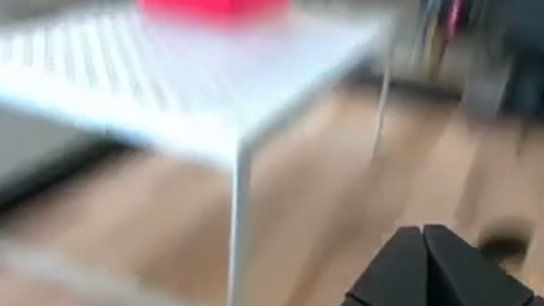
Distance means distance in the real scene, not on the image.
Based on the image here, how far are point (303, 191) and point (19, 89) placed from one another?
25.1 cm

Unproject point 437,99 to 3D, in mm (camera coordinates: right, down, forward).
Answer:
(220, -71, 717)

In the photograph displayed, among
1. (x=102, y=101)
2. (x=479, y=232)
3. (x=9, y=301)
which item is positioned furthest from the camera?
(x=479, y=232)

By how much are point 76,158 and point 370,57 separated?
0.266 meters

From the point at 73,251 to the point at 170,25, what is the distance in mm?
185

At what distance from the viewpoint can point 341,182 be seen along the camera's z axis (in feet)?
1.730

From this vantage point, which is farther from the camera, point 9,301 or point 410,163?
point 410,163

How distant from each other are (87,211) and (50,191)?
0.145 feet

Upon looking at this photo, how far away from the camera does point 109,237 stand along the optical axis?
440 millimetres

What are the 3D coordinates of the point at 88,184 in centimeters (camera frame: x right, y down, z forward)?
(-15.1, 2.6, 50.8)

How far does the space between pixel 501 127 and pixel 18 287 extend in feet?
1.756

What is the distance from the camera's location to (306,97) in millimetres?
357

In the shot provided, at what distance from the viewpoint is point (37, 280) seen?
1.297ft

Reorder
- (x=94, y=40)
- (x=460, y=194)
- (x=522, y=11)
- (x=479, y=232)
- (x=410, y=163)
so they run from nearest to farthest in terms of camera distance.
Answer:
1. (x=94, y=40)
2. (x=479, y=232)
3. (x=460, y=194)
4. (x=410, y=163)
5. (x=522, y=11)

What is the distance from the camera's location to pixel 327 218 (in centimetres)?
47.2

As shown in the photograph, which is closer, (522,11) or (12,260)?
(12,260)

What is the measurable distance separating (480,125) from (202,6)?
0.375 meters

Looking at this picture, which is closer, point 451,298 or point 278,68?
point 451,298

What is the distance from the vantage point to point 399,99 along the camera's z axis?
28.61 inches

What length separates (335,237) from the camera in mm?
446

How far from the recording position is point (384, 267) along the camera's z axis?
0.275ft

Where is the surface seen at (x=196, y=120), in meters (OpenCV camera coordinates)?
(-0.038, -0.017, 0.306)

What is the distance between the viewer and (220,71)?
37.5 cm
